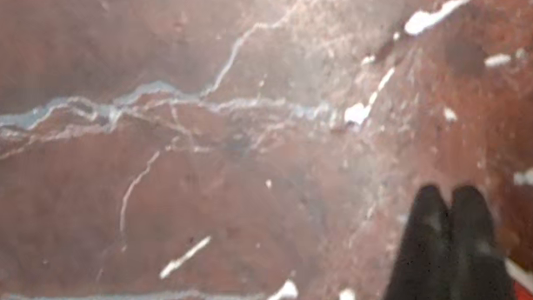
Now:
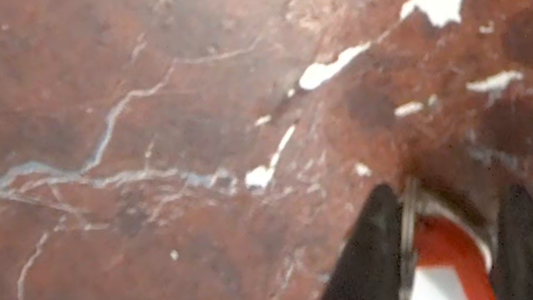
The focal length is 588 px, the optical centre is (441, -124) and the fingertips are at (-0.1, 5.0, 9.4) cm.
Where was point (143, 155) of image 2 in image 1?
[258, 83]
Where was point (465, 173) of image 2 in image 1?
out of view
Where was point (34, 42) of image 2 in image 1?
out of view
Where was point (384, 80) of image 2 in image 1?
[479, 31]
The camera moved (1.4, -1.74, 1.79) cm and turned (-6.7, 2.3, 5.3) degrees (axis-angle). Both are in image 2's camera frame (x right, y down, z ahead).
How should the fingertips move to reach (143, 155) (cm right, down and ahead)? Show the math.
Same point in image 1: (258, 83)
Lens distortion: small
Without the rotation = (258, 83) rotated by (6.7, -2.3, -5.3) degrees = (255, 27)
Parallax in y = 27 - 155 = -128 px
Pixels from centre = 27 - (-124) = 151 px
Depth = (focal length * move down - pixels from centre * move ahead) / parallax = (588 * (-1.74) - 151 * 1.79) / (-128) = (-1023.12 - 270.29) / (-128) = -1293.41 / (-128) = 10.1 cm
Right of the camera: about -5.1 cm
Down from the camera: about 4.5 cm
Offset = (right, down, depth) - fingertips = (-5.1, 4.5, 10.1) - (-0.1, 5.0, 9.4) = (-5.0, -0.5, 0.7) cm
Would the fingertips close on that exact spot? maybe
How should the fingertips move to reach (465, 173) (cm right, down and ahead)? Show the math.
Same point in image 1: out of view, so can't triangulate
Estimated depth: about 9.9 cm
Right of the camera: about 0.4 cm
Down from the camera: about 4.7 cm
Offset = (right, down, depth) - fingertips = (0.4, 4.7, 9.9) - (-0.1, 5.0, 9.4) = (0.5, -0.3, 0.5) cm
Would the fingertips close on that exact spot? maybe
